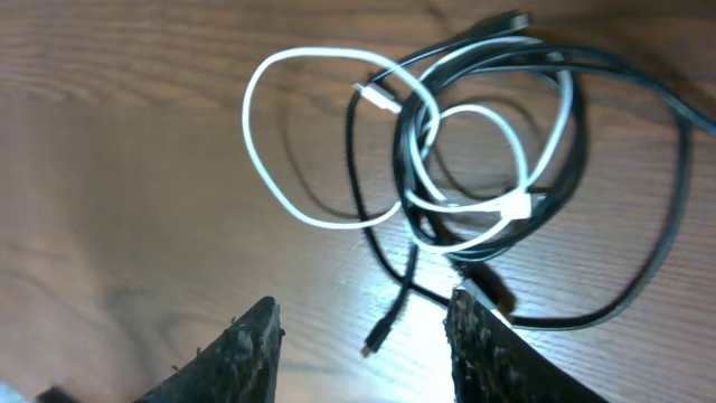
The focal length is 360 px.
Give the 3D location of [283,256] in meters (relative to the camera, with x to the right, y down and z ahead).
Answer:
(-0.053, 0.043, 0.272)

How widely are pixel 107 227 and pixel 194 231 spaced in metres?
0.131

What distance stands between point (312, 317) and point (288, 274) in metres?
0.036

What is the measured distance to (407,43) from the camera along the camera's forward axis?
0.206 metres

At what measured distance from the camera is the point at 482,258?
0.201 m

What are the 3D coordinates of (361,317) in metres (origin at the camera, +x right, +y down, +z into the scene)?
(0.005, 0.081, 0.250)

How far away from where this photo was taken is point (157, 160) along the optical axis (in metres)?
0.320

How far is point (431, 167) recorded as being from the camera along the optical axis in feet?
0.693

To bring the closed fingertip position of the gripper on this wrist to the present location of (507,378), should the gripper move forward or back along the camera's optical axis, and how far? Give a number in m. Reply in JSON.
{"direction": "back", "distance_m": 0.025}

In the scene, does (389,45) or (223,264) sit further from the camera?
(223,264)

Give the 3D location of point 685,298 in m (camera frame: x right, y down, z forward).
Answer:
(0.154, 0.046, 0.167)

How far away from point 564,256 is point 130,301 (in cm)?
39.9

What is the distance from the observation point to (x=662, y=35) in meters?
0.157

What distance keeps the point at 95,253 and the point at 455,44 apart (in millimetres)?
415

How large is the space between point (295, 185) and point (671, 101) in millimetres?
208

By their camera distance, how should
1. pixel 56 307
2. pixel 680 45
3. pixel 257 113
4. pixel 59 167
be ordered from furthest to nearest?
pixel 56 307 > pixel 59 167 > pixel 257 113 > pixel 680 45

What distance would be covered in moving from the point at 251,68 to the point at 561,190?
21.3 cm

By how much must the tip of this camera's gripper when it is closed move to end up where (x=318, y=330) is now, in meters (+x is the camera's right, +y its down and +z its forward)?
(-0.027, 0.062, 0.174)

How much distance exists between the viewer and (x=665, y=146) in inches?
6.38

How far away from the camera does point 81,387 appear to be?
45.7 cm

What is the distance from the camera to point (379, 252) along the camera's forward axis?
0.235m

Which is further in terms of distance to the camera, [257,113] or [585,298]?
[257,113]

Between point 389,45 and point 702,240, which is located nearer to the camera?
point 702,240

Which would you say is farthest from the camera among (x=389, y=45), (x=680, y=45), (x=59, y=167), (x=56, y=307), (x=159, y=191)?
(x=56, y=307)

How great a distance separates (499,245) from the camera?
0.195 meters

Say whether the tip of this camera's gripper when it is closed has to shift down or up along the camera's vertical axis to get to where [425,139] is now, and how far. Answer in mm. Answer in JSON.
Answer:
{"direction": "up", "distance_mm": 69}

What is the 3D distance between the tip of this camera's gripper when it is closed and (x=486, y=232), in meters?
0.127
